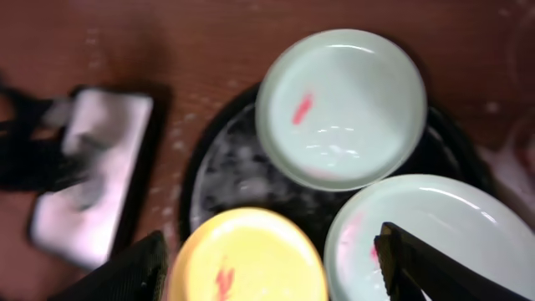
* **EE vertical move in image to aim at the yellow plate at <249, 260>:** down
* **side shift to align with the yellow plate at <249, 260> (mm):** left by 20
